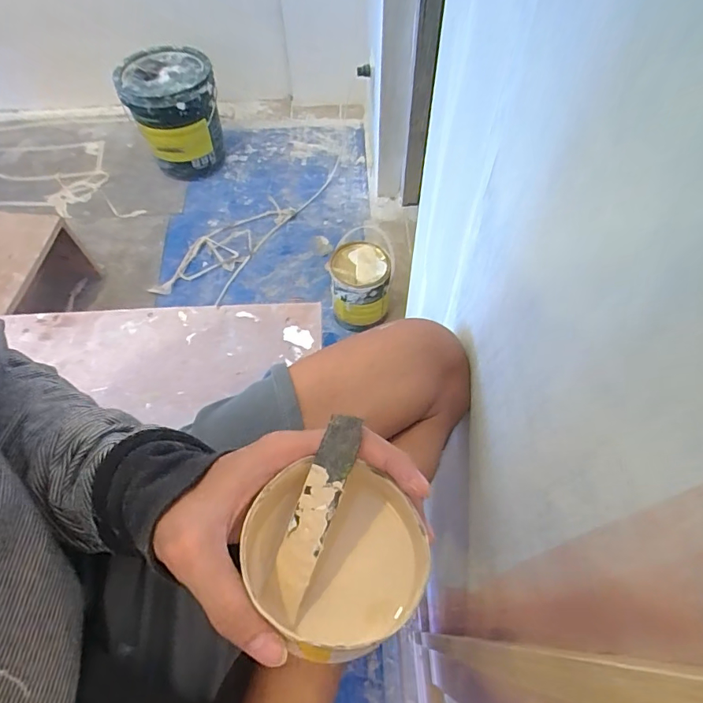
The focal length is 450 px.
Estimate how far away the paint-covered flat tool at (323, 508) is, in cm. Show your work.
Edge pixels: (358, 418), (285, 613)
Physical span across the view ≈ 10.2 cm
Apparent span = √((358 − 285)² + (613 − 418)²) = 208 px
Depth = focal length × physical span ÷ apparent span = 450 × 10.2 ÷ 208 = 22.1 cm
